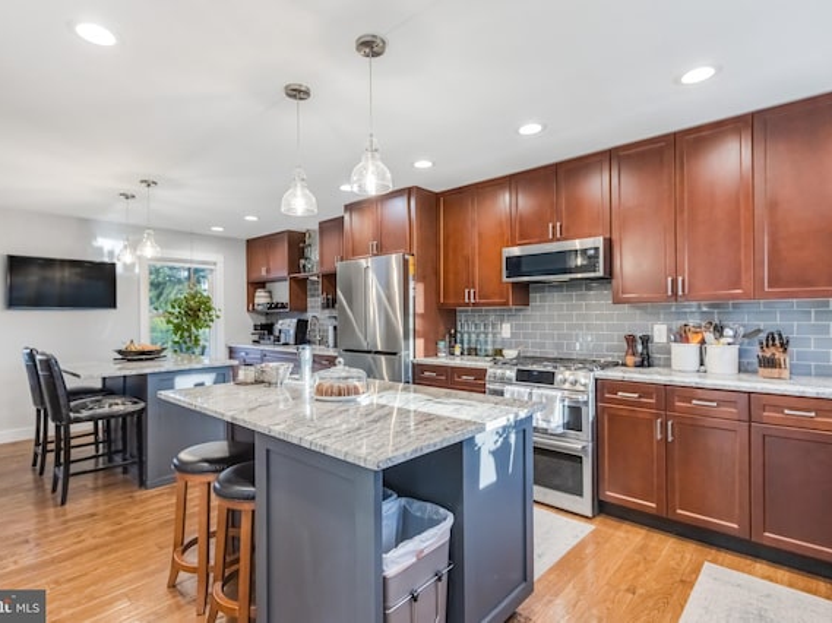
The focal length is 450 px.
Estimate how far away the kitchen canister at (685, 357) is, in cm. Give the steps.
Endpoints: (670, 357), (701, 357)
Actual span ≈ 19.8 cm
Span in pixels = 701 - 670 = 31 px
Distance = focal length · actual span / span in pixels = 450 · 19.8 / 31 = 287.4 cm
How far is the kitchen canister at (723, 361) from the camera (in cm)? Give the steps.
Endpoints: (704, 359), (739, 359)
Actual span ≈ 21.0 cm
Span in pixels = 739 - 704 = 35 px
Distance = focal length · actual span / span in pixels = 450 · 21.0 / 35 = 270.0 cm
